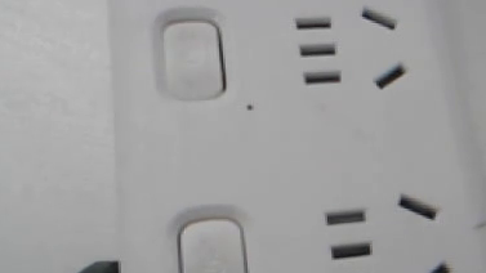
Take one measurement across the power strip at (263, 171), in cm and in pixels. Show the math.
Physical size ~ 6.7 cm
Opposite edges: (119, 178), (474, 163)
Size in pixels = sqrt((474 - 119)**2 + (178 - 163)**2) = 355 px
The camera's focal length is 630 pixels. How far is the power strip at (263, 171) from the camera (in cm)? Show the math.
Depth = focal length * physical size / size in pixels = 630 * 6.7 / 355 = 11.9 cm
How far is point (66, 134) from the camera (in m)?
0.143
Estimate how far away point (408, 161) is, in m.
0.121
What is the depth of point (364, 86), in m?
0.125
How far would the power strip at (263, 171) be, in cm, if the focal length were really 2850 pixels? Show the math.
Depth = focal length * physical size / size in pixels = 2850 * 6.7 / 355 = 53.8 cm
